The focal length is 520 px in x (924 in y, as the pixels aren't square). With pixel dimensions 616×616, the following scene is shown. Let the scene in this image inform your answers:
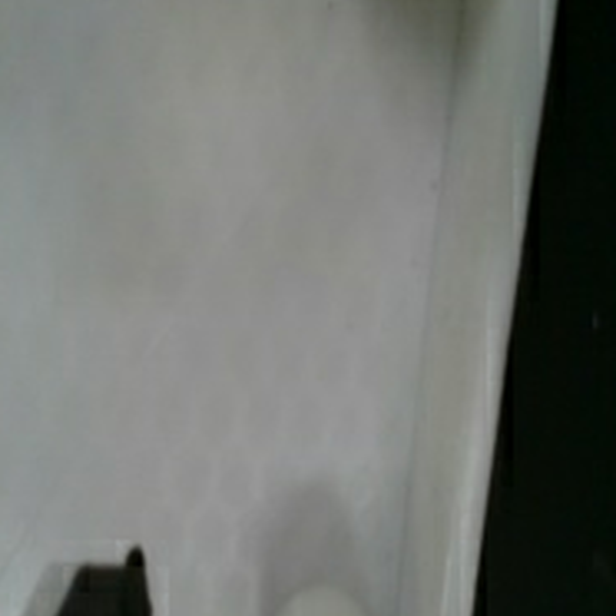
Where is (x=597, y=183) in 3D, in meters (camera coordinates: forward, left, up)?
(0.122, -0.069, 0.017)

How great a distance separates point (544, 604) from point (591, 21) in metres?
0.087

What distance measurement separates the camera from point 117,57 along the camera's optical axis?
10.8 centimetres

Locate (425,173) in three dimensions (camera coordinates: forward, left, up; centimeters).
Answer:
(11.6, -2.6, 1.7)

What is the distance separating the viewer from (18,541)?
0.406ft

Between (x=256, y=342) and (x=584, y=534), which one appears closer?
(x=256, y=342)

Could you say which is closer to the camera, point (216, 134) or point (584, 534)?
point (216, 134)

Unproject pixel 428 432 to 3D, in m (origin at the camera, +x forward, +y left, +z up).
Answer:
(0.119, -0.028, -0.016)

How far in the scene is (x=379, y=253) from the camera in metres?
0.118

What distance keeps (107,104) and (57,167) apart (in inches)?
0.50

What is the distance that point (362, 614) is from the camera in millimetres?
131

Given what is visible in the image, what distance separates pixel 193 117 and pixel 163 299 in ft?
0.077

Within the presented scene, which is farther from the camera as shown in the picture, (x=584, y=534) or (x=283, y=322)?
(x=584, y=534)

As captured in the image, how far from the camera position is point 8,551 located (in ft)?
0.406

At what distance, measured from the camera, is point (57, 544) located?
12.5 centimetres

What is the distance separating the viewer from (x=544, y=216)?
0.123 metres

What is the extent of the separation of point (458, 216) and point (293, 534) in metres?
0.059

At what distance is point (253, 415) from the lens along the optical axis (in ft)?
0.403

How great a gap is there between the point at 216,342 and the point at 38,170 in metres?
0.041

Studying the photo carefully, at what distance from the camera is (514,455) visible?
13.4 centimetres
